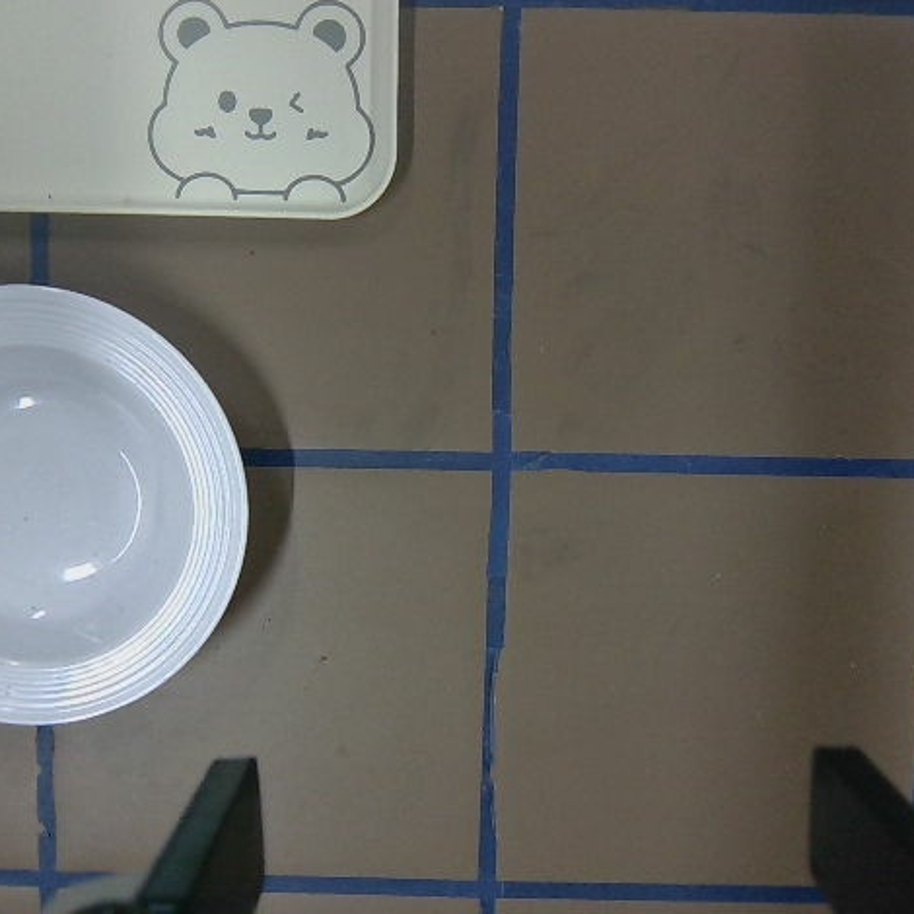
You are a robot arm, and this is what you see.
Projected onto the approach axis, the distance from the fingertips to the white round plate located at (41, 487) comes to 31.9 cm.
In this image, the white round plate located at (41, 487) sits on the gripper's left.
